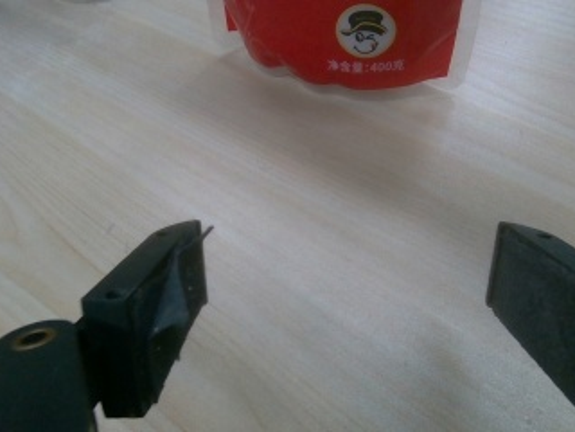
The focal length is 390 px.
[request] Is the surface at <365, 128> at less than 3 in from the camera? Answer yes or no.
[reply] no
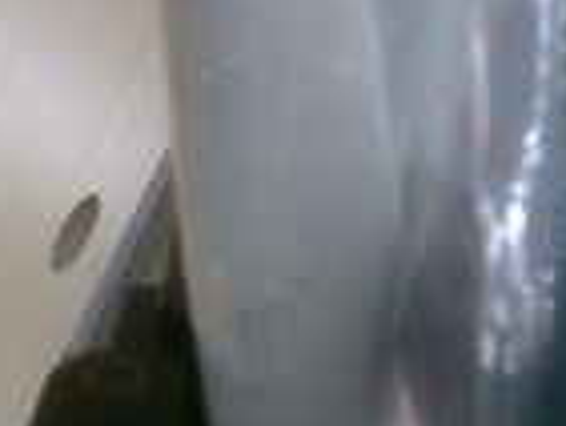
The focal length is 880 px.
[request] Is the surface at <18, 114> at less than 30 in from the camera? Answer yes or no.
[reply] yes
